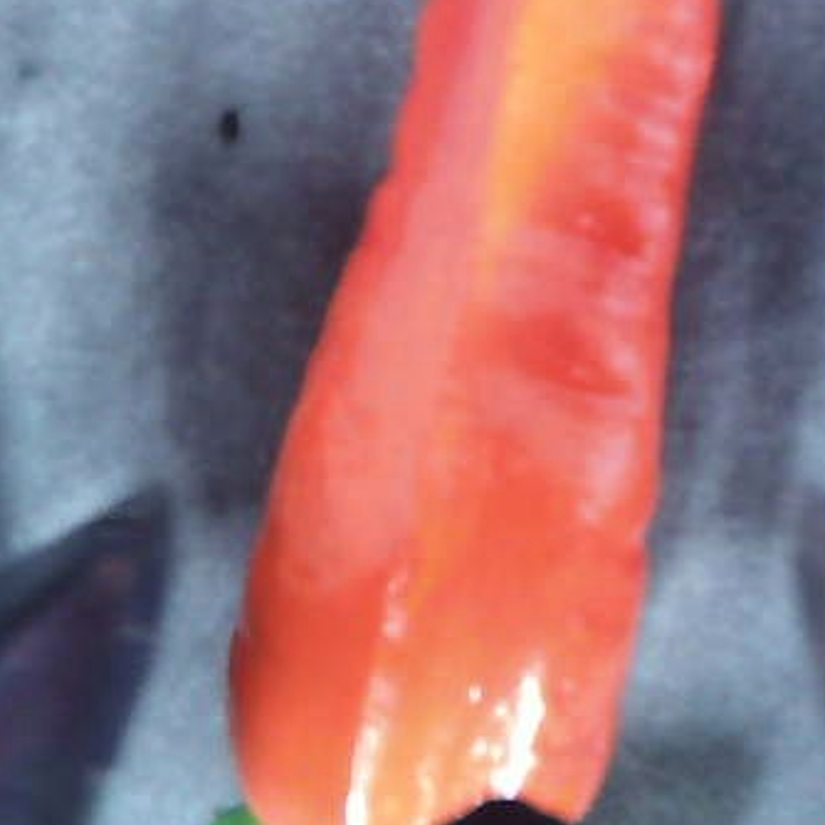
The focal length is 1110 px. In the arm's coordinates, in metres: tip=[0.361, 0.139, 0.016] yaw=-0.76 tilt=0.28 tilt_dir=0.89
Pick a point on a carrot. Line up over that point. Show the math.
Carrot: pixel (505, 305)
Going straight down, the gripper lands at: (485, 512)
Gap right in the image ≈ 0.001 m
Gap up in the image ≈ 0.028 m
Image right, in the arm's axes = (cos(yaw), sin(yaw)) = (cos(-0.76), sin(-0.76)) = (0.725, -0.689)
Image up, in the arm's axes = (-sin(yaw), cos(yaw)) = (0.689, 0.725)
Move = gap right × image right + gap up × image up = 0.001 × (0.725, -0.689) + 0.028 × (0.689, 0.725) = (0.020, 0.020) m
Target = tip + move = (0.361, 0.139) + (0.020, 0.020) = (0.381, 0.159) m
Length of the move = √(0.020² + 0.020²) = 0.028 m
Already lined up (within 0.02 m)? 0.028 ≥ 0.02, so no
